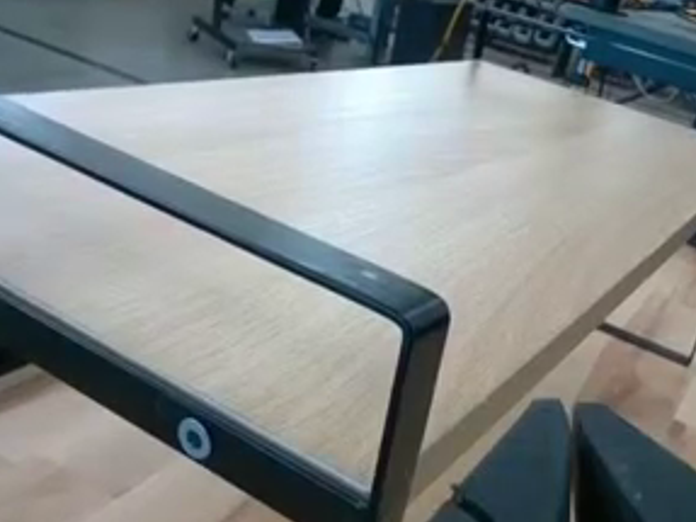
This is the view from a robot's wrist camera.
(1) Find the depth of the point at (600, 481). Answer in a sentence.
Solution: The distance from the camera to the point at (600, 481) is 3.1 inches.
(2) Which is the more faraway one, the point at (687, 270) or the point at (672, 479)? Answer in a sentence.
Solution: Between the point at (687, 270) and the point at (672, 479), the more distant from the lens is the point at (687, 270).
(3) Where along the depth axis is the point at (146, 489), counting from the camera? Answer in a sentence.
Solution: Relative to the camera, the point at (146, 489) sits at a depth of 12.5 inches.
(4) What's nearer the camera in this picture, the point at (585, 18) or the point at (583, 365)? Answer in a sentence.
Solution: For the point at (585, 18) versus the point at (583, 365), closer to the camera is the point at (583, 365).
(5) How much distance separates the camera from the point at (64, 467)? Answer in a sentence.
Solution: From where the picture was taken, the point at (64, 467) is about 12.8 inches away.
